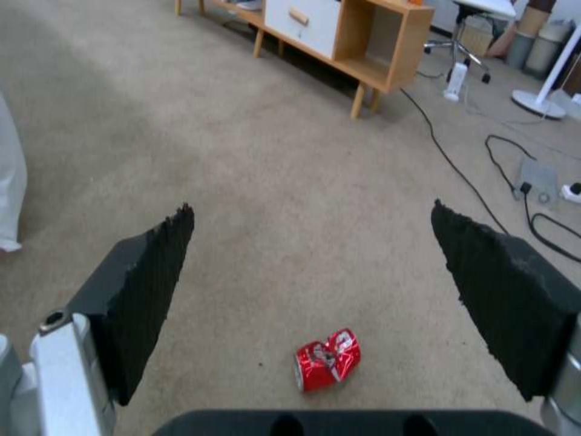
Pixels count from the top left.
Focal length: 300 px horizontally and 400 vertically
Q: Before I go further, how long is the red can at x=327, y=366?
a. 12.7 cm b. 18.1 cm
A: a. 12.7 cm
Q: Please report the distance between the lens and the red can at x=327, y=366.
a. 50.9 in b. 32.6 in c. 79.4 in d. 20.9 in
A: d. 20.9 in
